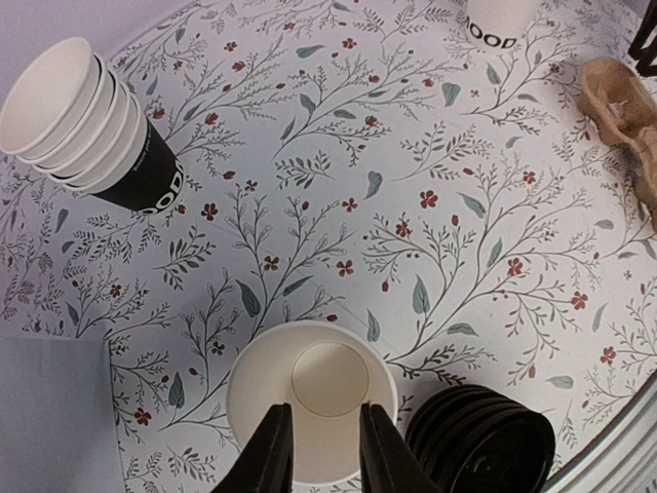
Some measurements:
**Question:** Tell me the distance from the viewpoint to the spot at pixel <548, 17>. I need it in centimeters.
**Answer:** 33.4 centimeters

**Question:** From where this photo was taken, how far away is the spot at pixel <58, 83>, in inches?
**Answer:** 6.4 inches

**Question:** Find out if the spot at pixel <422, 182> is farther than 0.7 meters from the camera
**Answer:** no

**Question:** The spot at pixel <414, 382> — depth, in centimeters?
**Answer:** 25.7 centimeters

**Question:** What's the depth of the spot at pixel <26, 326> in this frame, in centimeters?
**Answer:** 31.0 centimeters

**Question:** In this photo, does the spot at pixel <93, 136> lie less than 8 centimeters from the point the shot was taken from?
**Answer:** no

